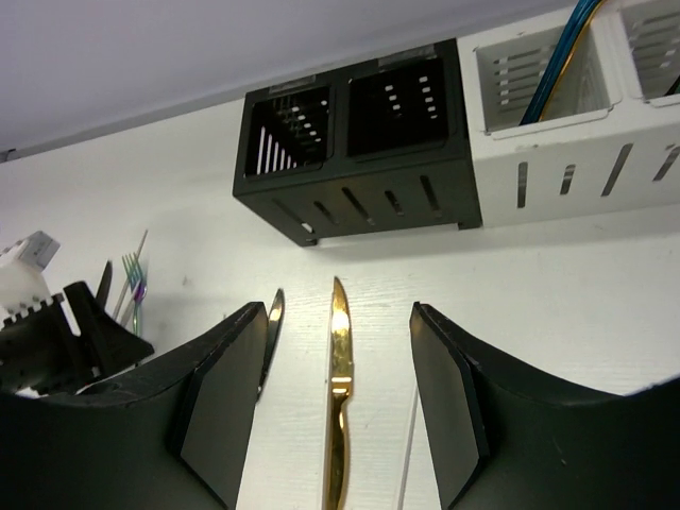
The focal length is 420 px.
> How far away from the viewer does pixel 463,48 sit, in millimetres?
309 millimetres
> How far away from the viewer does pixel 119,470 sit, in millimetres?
57 millimetres
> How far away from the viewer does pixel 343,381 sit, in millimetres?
393 millimetres
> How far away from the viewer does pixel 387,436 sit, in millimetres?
364 millimetres
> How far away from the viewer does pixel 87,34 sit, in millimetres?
524 millimetres
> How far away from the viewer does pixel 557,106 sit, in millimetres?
327 millimetres
